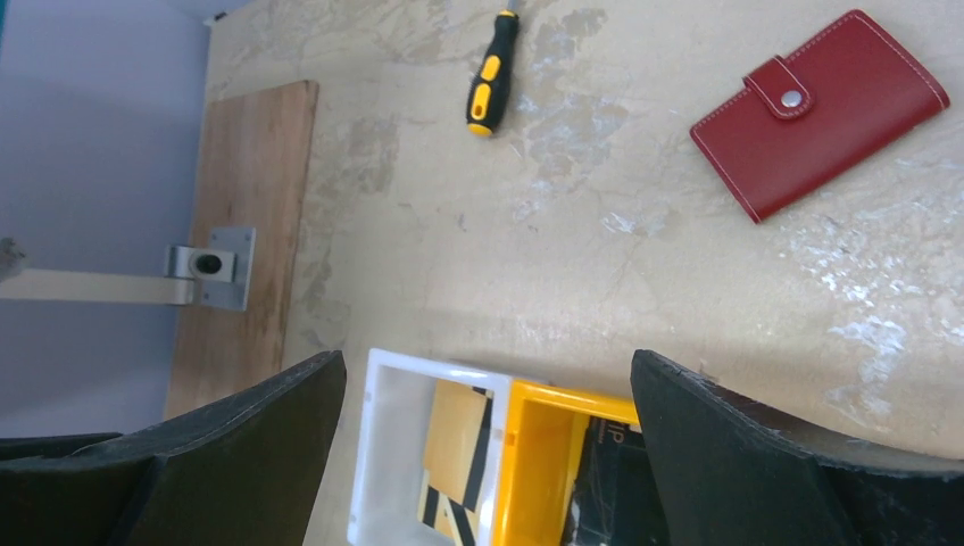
how wide would u say the card holder is
Report lengths in metres. Reply in plain English. Answer: roughly 0.074 m
Could you estimate how far the wooden board is from the camera (metres)? Reply in plain English. Answer: It's about 0.573 m away.
Work out whether the card holder or the yellow-black screwdriver is the more distant one. Reply in plain English. Answer: The yellow-black screwdriver lies farther out.
